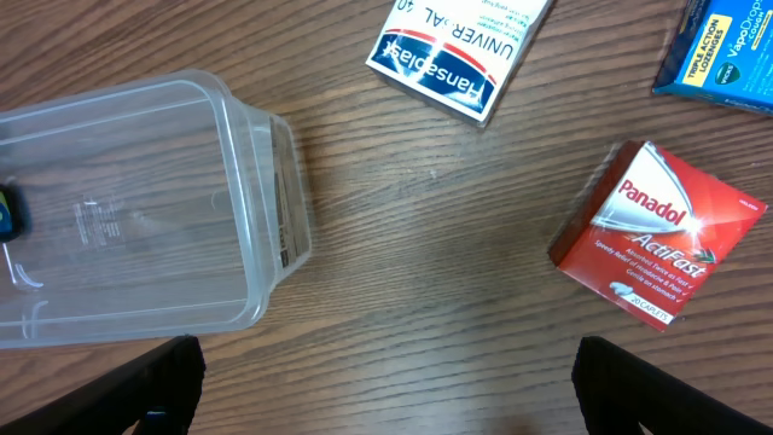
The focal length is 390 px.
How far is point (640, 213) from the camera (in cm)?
21.7
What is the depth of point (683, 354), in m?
0.252
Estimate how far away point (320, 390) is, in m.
0.311
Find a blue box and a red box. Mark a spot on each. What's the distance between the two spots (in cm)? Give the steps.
Blue box: pixel (718, 64), depth ≈ 20.2 cm
Red box: pixel (661, 221), depth ≈ 21.5 cm
Offset across the image ≈ 8.5 cm
Depth offset = 21.5 − 20.2 = 1.3 cm
Distance = √(offset across the image² + depth offset²) = √(8.5² + 1.3²) = 8.6 cm
